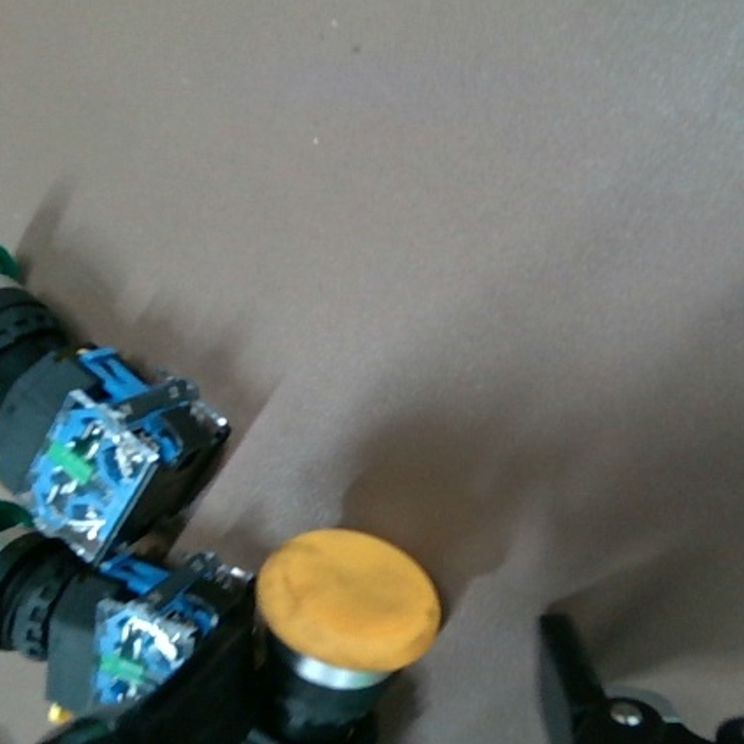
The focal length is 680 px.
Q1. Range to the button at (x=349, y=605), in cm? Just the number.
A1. 13.2

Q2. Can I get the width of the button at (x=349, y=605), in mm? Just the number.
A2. 37

